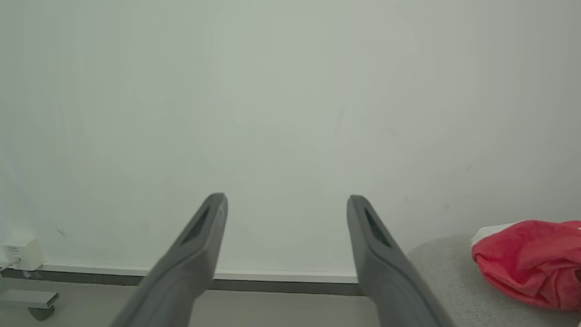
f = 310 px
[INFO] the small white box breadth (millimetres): 96
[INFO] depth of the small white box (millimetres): 859
